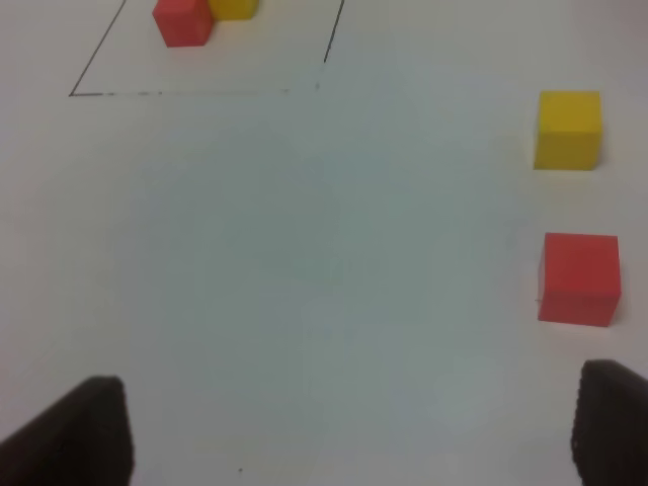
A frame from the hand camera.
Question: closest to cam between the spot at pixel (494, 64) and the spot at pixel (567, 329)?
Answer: the spot at pixel (567, 329)

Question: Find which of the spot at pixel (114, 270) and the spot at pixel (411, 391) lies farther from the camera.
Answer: the spot at pixel (114, 270)

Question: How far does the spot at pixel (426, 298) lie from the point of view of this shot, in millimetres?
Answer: 374 millimeters

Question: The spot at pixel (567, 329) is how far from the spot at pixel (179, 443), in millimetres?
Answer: 224 millimeters

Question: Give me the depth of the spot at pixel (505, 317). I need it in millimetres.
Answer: 360 millimeters

